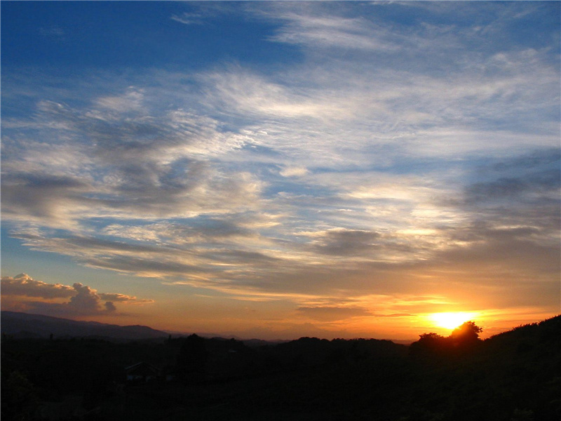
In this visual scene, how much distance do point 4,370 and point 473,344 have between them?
40.3 m

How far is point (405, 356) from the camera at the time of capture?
49438mm

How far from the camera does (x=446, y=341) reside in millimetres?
45281

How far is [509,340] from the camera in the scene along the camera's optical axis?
35.9 m

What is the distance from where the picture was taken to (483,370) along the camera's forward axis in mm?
30047

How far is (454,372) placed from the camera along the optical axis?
108 ft

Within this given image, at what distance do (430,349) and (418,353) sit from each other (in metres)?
1.74

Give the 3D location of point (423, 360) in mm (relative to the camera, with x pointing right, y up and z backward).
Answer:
(15065, -15728, -43094)

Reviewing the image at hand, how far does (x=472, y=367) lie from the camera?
32.2 m

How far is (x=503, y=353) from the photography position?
1276 inches

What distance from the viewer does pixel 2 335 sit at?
1084 centimetres

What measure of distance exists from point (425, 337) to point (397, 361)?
5.36 meters

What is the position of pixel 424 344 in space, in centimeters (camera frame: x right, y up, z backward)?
(1691, -1567, -4812)

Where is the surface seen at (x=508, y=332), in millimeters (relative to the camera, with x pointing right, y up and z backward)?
(21894, -11773, -39469)

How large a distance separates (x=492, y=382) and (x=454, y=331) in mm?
17723

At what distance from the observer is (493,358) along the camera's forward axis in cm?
3206
